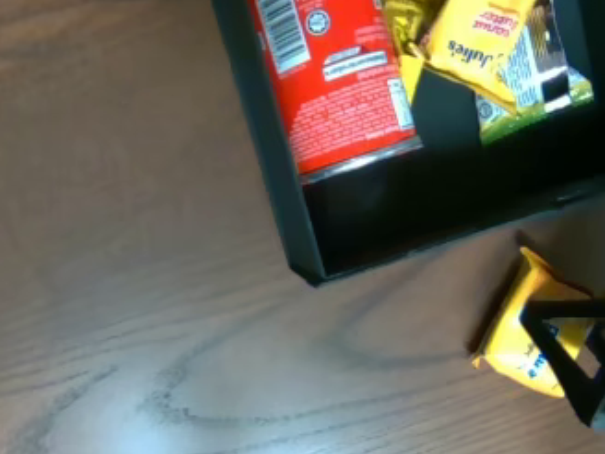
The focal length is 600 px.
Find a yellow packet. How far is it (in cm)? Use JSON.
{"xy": [511, 353], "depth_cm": 34.7}
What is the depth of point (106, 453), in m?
0.377
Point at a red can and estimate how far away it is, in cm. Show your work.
Position in the image: (318, 21)
Edge pixels: (276, 84), (393, 51)
Size in pixels = √((393 − 276)² + (84 − 51)²) = 122 px
True size ≈ 5.6 cm
Distance = focal length × true size ÷ size in pixels = 600 × 5.6 ÷ 122 = 27.5 cm
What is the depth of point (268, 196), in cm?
35.0
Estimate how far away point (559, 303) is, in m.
0.312
